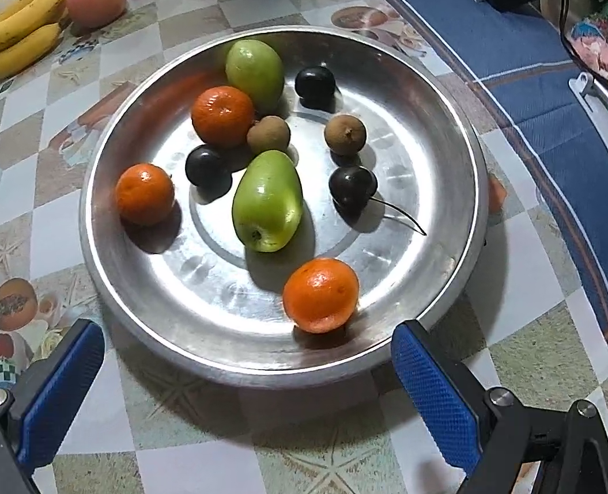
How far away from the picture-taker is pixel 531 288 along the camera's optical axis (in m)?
0.181

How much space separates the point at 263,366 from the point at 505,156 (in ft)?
0.671

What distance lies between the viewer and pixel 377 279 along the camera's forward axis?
18.7cm

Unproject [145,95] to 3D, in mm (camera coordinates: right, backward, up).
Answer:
(-106, -209, 105)

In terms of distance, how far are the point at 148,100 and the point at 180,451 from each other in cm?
22.3

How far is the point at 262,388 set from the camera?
0.460 ft

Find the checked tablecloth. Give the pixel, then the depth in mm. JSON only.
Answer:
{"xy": [189, 421], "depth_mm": 164}

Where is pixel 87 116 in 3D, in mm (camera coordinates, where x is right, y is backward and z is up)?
(-182, -246, 112)

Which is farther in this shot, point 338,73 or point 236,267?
point 338,73

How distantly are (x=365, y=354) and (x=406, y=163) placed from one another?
123 millimetres

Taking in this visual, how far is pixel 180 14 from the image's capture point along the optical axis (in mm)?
289

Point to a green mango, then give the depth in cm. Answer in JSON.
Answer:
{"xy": [267, 202], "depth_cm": 16.8}

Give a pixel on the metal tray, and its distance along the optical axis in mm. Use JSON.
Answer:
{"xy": [449, 127], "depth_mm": 191}

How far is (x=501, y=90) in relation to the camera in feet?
0.771

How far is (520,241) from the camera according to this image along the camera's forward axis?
19.1 cm

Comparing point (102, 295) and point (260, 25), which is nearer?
point (102, 295)

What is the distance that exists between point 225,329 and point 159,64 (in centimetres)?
23.4

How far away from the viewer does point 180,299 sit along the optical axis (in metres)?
0.185

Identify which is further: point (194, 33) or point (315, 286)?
point (194, 33)

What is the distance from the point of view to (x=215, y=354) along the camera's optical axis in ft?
0.499
